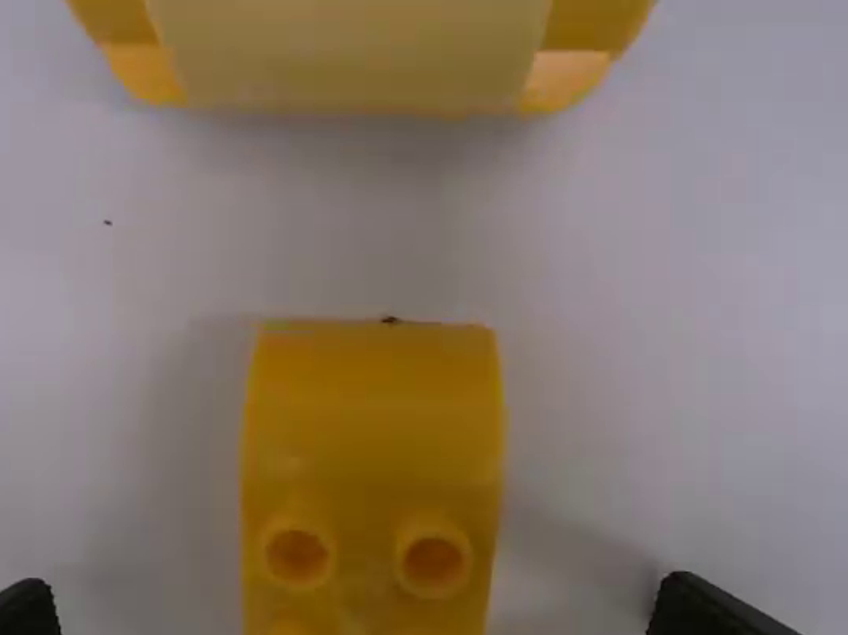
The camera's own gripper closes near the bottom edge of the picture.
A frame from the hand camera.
Own-frame vertical fingertip shift toward the yellow block:
up
the yellow block horizontal offset from tool tip (cm):
right 0.2
